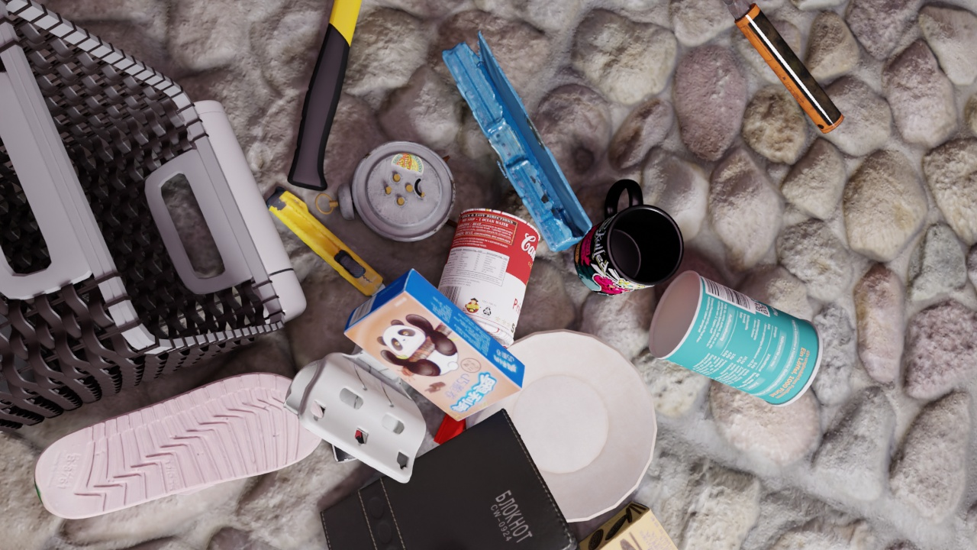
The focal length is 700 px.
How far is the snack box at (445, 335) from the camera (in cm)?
64.8
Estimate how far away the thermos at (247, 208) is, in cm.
68.3
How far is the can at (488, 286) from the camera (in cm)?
70.1
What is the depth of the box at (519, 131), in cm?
72.3
